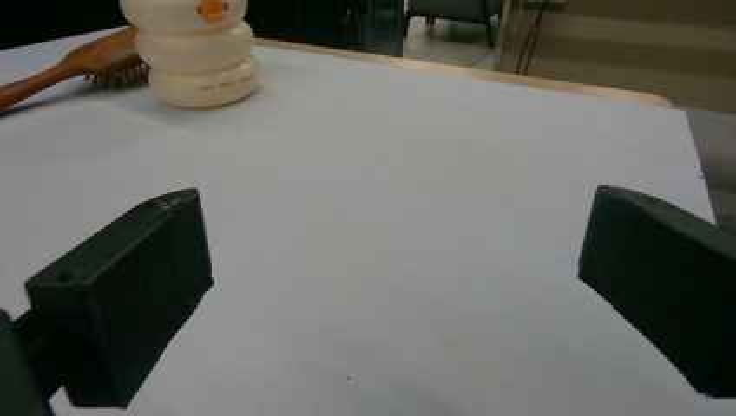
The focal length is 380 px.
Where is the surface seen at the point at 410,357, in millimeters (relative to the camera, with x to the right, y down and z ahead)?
(17, 59, 147)

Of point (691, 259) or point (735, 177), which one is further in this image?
point (735, 177)

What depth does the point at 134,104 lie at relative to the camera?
361 millimetres

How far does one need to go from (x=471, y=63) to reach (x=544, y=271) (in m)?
2.93

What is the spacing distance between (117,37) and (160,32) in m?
0.13

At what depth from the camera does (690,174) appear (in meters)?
0.25

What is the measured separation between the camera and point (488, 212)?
0.22 meters

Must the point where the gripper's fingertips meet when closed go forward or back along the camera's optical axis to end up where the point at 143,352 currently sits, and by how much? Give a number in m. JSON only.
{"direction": "back", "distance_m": 0.046}

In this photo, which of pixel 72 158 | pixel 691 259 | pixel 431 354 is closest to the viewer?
pixel 691 259

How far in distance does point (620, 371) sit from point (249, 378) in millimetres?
140

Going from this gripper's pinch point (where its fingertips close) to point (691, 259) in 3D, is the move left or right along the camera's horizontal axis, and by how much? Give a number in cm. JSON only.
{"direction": "right", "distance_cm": 4.8}

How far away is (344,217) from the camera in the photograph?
0.717ft

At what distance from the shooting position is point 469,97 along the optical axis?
14.33 inches

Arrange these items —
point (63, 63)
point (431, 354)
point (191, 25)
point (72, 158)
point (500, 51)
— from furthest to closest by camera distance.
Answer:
point (500, 51), point (63, 63), point (191, 25), point (72, 158), point (431, 354)

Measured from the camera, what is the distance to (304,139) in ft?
0.98

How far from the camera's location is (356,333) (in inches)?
6.17

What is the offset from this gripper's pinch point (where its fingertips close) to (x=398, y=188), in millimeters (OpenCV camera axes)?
(11, -19, 129)

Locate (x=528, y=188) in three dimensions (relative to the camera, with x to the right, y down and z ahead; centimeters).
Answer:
(10.2, -1.2, 23.8)

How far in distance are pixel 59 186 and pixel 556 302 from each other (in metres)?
0.31

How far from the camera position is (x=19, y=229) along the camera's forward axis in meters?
0.21

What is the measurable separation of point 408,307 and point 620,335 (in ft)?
0.28

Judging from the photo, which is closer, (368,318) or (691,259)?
(691,259)

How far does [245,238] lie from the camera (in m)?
0.20

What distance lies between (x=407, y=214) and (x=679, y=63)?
4.712 ft

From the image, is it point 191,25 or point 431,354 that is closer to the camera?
point 431,354

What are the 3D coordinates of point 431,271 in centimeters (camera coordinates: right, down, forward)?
(3.1, 3.1, 18.3)

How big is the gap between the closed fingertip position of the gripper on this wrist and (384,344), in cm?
6.3
